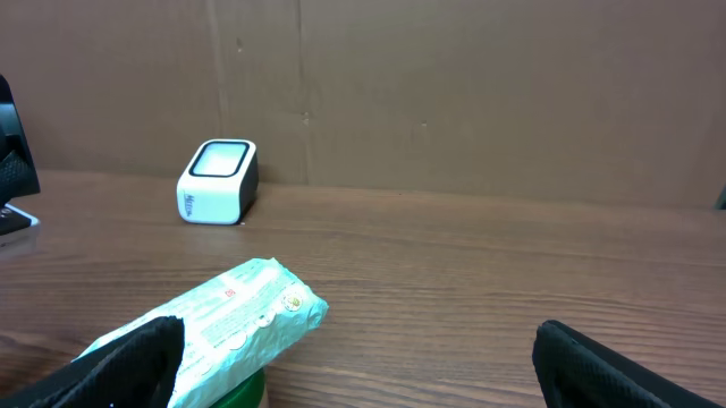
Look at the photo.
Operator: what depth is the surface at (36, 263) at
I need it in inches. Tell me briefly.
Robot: The distance between the lens and the surface at (36, 263) is 16.9 in.
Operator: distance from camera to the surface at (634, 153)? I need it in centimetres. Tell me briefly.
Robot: In this image, the depth of the surface at (634, 153) is roughly 55.3 cm.
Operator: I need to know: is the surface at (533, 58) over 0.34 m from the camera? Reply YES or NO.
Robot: YES
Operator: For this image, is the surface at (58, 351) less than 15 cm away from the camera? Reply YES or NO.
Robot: NO
